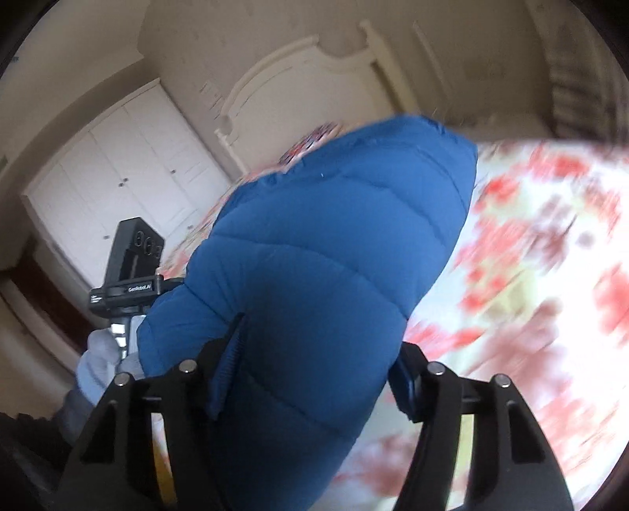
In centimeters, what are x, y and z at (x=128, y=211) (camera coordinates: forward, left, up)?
(165.7, 164.2, 41.7)

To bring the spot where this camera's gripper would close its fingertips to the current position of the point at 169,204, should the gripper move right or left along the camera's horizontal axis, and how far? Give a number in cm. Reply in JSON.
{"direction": "left", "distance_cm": 133.4}

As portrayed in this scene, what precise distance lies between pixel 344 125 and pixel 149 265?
3.807 feet

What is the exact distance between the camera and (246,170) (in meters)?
1.937

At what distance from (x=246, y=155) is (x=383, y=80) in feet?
4.174

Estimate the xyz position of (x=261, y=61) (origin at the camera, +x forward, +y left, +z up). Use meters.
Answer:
(1.008, 0.298, 1.106)

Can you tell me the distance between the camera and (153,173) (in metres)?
1.769

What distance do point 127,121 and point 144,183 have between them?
688 mm

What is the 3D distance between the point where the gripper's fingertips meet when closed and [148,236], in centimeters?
21.3

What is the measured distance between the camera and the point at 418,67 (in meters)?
0.702

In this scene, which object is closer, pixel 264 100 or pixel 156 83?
pixel 264 100

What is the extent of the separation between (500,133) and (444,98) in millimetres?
339

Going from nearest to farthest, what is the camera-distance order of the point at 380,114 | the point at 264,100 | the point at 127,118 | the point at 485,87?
the point at 485,87
the point at 380,114
the point at 264,100
the point at 127,118

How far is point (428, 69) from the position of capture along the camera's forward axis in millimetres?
683

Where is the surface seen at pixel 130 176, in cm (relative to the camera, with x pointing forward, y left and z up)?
(162.3, 164.2, 73.9)

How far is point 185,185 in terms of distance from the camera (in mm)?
1998

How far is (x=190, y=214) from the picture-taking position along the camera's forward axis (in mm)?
2066

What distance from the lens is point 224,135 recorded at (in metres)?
1.724

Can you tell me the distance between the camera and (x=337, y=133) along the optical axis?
3.389 ft

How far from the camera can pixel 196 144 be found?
200.2 cm

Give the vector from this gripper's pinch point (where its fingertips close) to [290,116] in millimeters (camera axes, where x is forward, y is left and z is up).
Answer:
(1121, 142, 873)

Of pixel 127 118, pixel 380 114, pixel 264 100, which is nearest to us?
pixel 380 114

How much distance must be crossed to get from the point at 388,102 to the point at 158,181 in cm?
199.0

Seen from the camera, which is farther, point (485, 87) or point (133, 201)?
point (133, 201)

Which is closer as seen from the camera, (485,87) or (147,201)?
(485,87)

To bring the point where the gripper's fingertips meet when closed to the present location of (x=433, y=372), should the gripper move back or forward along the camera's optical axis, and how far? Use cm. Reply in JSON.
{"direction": "back", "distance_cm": 5.9}

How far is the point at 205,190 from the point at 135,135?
941mm
